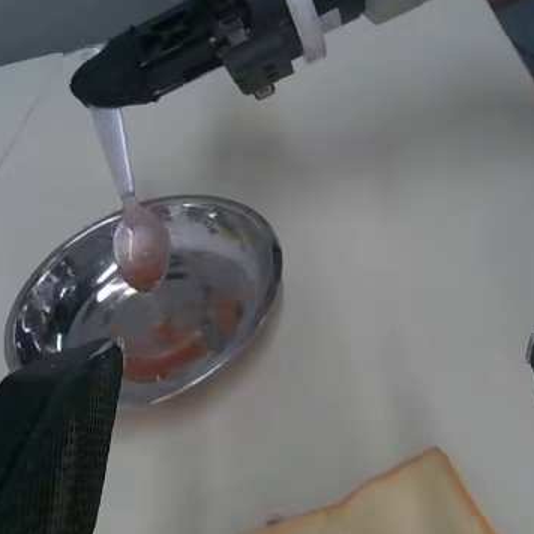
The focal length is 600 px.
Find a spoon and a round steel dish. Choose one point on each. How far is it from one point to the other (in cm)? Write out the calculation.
Spoon: pixel (140, 239), depth ≈ 28.3 cm
Round steel dish: pixel (183, 329), depth ≈ 28.8 cm
Gap across the image ≈ 4.8 cm
Depth gap = 28.8 - 28.3 = 0.5 cm
Total distance = √(gap across the image² + depth gap²) = √(4.8² + 0.5²) = 4.8 cm
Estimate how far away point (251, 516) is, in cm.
21.8
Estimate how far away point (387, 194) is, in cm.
32.2
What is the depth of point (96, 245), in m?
0.32
